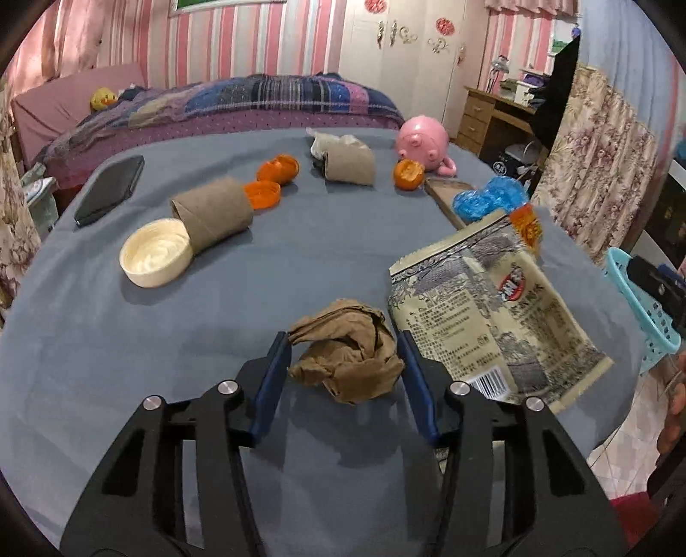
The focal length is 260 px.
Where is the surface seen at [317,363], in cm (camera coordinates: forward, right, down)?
(10.9, -1.1, 3.9)

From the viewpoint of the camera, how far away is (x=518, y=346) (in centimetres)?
10.7

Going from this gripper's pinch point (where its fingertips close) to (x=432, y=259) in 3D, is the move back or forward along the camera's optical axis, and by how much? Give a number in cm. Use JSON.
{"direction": "forward", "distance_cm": 2.8}

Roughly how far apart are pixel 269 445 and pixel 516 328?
0.434ft

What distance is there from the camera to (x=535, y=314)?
4.39 inches

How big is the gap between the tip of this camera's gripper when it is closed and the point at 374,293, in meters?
0.050

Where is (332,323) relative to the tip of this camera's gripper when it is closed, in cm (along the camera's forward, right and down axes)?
(-1.6, -0.4, -1.3)

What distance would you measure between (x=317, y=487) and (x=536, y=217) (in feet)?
0.911

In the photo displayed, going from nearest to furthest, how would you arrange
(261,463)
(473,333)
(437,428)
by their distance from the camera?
1. (437,428)
2. (261,463)
3. (473,333)

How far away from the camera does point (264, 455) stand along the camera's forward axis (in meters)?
0.093

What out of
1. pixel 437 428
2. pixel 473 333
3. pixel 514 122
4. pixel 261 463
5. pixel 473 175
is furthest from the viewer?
pixel 514 122

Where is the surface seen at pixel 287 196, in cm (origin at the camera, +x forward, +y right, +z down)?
(25.1, -5.4, -7.5)

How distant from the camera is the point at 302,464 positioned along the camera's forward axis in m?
0.093

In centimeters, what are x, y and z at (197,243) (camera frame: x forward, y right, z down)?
(17.0, -10.5, -2.1)

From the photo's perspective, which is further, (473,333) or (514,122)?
(514,122)

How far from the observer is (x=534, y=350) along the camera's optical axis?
3.99 inches

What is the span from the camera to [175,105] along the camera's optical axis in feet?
2.802

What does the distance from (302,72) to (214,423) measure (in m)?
3.241

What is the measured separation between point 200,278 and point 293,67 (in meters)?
3.128

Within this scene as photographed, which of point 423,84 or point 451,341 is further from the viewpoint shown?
point 423,84

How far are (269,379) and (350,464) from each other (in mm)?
57

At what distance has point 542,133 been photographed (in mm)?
1079

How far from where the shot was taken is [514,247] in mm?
131

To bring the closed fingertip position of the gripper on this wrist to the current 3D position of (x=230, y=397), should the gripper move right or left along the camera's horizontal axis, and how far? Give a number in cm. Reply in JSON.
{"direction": "left", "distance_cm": 3.4}

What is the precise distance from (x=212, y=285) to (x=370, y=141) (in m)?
0.340

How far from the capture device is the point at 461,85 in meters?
2.130

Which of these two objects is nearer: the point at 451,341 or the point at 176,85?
the point at 451,341
